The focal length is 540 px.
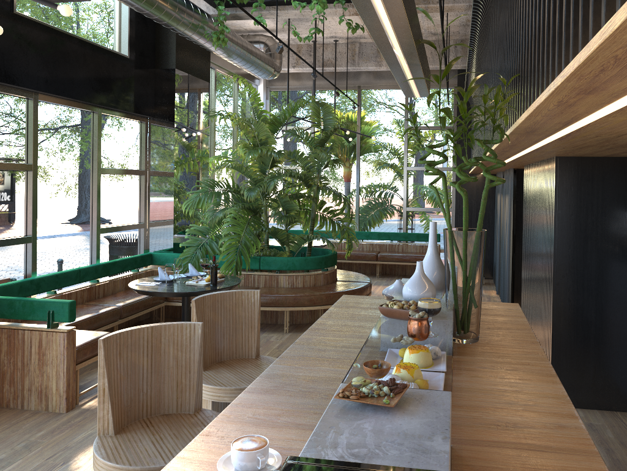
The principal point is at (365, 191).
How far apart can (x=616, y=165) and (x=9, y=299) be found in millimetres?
4890

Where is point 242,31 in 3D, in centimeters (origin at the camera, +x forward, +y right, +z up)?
(959, -218, 282)

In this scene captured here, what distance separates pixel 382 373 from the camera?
62.0 inches

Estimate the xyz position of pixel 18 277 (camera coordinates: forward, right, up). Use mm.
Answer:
(5209, -3326, -818)

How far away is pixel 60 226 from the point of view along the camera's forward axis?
5761 mm

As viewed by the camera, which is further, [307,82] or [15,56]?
[307,82]

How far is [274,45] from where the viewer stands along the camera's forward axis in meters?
9.40

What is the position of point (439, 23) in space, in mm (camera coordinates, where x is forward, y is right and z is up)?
(8941, 1222, 2764)

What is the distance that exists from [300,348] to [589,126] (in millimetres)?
1554

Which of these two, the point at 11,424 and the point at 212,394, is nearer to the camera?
the point at 212,394

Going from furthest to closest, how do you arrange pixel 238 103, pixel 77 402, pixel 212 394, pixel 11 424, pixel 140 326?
pixel 238 103, pixel 77 402, pixel 11 424, pixel 212 394, pixel 140 326

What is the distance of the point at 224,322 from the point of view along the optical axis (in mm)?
3249

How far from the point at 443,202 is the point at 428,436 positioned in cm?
971

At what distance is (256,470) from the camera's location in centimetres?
133

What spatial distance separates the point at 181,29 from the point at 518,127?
5.00 meters

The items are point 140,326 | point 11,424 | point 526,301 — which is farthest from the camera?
point 526,301

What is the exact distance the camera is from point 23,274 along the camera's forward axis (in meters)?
5.27

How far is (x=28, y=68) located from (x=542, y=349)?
5118 millimetres

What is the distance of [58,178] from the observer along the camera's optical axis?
5.71 metres

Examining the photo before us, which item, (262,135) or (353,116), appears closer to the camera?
(262,135)

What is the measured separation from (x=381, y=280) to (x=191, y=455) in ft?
28.9

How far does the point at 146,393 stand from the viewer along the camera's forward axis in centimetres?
243

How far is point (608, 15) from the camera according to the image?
1.05m
